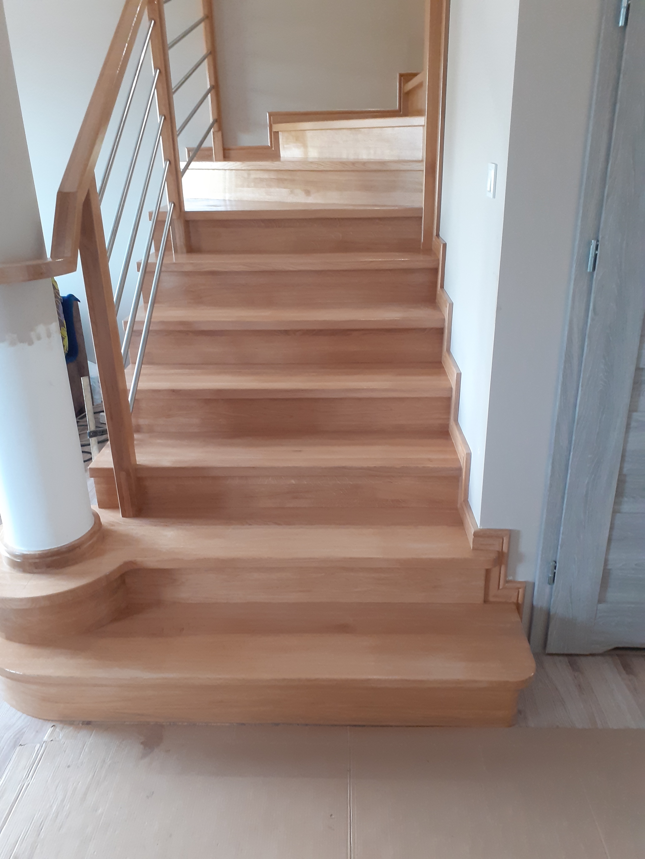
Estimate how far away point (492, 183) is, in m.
1.780
